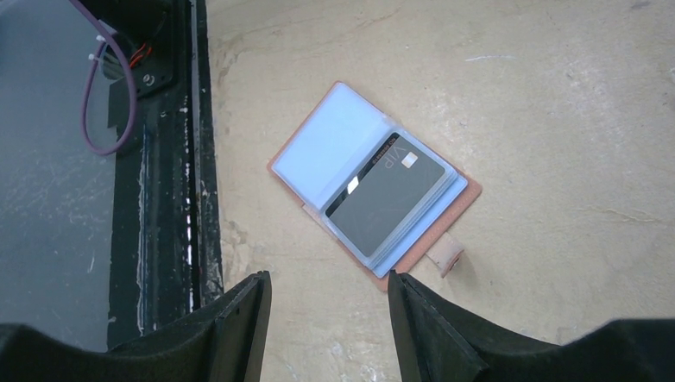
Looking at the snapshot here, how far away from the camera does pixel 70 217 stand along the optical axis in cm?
45.5

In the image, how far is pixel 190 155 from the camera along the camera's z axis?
405mm

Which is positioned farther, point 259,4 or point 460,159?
point 259,4

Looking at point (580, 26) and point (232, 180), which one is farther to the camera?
point (232, 180)

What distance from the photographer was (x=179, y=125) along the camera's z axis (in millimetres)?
420

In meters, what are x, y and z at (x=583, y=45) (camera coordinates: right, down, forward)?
(0.174, -0.103, 0.265)

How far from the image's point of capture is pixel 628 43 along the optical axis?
0.25 metres

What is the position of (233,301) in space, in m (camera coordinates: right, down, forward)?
(-0.029, 0.031, 0.103)

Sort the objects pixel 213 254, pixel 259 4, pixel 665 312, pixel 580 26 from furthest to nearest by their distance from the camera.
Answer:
pixel 259 4 → pixel 213 254 → pixel 580 26 → pixel 665 312

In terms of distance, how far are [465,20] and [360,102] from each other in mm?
109

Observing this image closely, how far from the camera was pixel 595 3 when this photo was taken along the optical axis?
0.881 ft

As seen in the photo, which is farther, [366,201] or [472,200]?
[366,201]

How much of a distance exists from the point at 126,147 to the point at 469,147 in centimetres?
38.8

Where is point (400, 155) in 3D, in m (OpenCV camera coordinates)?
(0.048, -0.027, 0.285)

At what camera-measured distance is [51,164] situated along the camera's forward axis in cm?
50.6

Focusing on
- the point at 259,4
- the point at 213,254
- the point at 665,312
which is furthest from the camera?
the point at 259,4

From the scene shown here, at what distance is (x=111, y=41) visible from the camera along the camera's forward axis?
0.46 meters

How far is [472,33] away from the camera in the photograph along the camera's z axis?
0.30 m

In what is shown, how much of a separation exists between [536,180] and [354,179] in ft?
0.42

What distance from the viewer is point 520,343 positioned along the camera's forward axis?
0.07 metres

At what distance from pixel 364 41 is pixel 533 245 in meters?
0.23

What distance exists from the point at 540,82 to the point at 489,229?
0.11m

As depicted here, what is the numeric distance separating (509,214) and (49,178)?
22.17 inches
